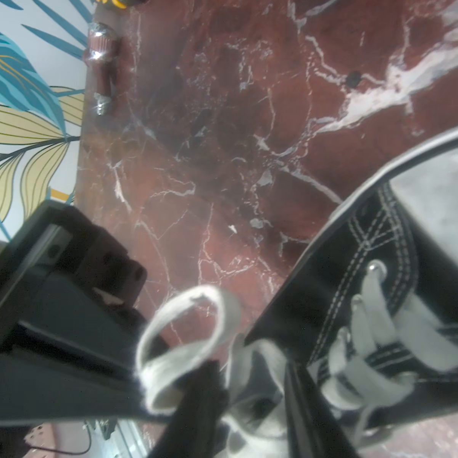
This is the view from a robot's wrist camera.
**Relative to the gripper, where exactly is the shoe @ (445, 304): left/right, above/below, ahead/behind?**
Right 6.5 centimeters, up 2.7 centimeters, forward 0.4 centimeters.

